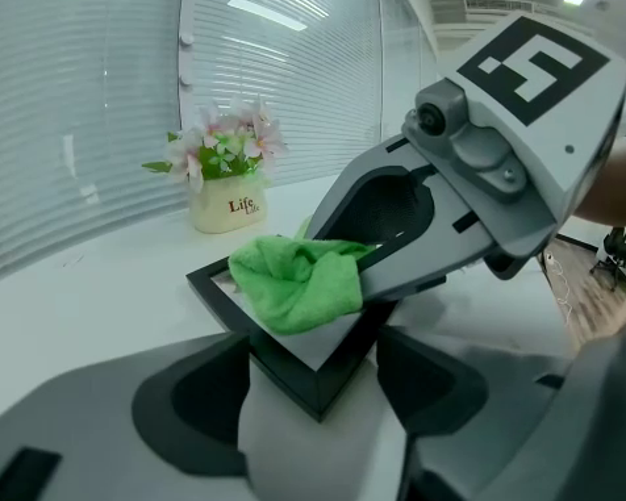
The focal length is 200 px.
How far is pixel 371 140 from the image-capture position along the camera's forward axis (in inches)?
37.00

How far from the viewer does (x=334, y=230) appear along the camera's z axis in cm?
13.6

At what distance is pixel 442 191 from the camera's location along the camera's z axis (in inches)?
4.10

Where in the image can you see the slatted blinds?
[48, 92]

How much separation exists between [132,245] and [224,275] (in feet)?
0.671

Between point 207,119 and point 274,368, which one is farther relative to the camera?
point 207,119

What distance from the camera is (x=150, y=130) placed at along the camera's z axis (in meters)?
0.289

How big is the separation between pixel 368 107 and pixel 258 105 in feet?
2.913

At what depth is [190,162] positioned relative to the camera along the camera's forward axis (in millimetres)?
185

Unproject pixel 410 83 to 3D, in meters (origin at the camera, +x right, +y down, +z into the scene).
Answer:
(0.773, -1.274, 1.131)

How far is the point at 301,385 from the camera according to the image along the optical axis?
8.8 cm

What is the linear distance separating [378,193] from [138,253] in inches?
11.60

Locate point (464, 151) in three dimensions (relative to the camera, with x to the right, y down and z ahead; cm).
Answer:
(8.7, -5.4, 8.8)

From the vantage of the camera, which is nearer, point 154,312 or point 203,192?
point 154,312

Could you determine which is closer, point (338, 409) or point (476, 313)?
point (338, 409)

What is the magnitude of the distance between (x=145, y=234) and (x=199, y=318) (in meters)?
0.243

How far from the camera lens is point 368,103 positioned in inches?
32.28

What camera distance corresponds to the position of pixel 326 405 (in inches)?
3.14
